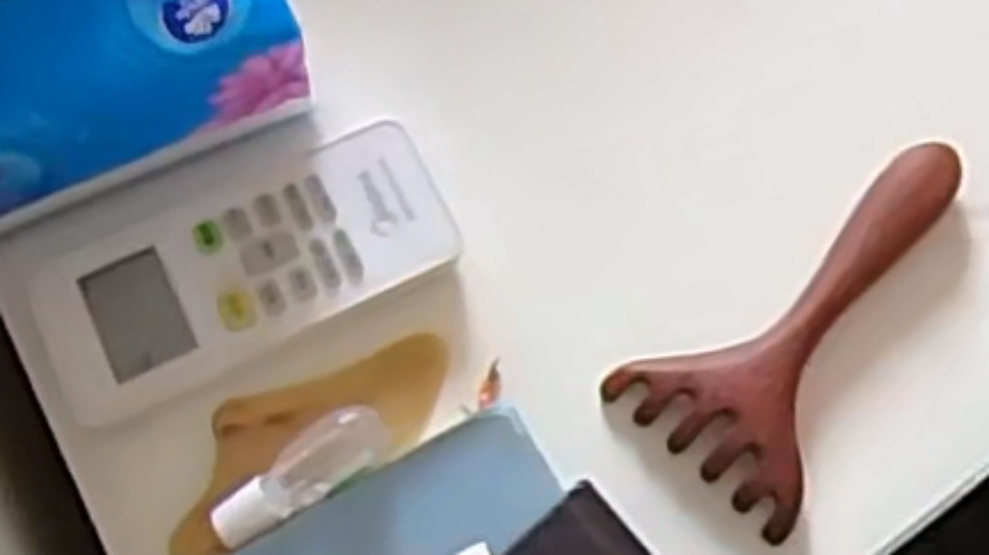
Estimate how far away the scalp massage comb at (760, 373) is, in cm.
43.9
